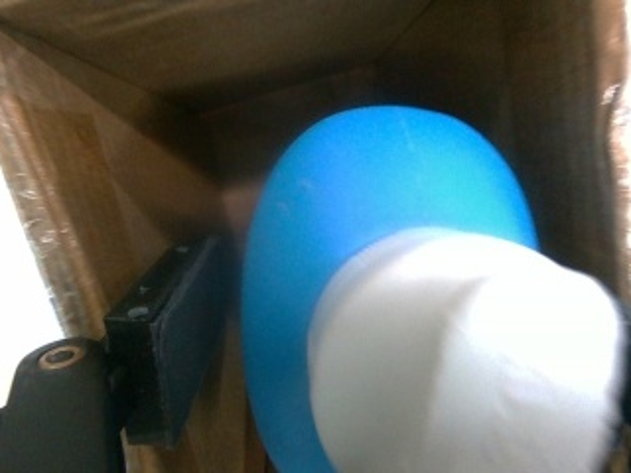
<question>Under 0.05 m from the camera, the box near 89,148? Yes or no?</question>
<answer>No</answer>
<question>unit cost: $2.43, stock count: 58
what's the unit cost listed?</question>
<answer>$2.43</answer>
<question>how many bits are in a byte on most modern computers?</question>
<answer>eight bits</answer>
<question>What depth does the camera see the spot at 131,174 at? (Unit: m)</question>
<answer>I'd say 0.109 m.</answer>
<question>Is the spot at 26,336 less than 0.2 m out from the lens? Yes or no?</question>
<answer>No</answer>
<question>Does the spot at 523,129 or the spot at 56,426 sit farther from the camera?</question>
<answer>The spot at 523,129, it's more distant.</answer>
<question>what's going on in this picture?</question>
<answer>a close-up view into a brown cardboard box shows a smooth, rounded blue object with something white in front of it, and black gripper parts at the edge.</answer>
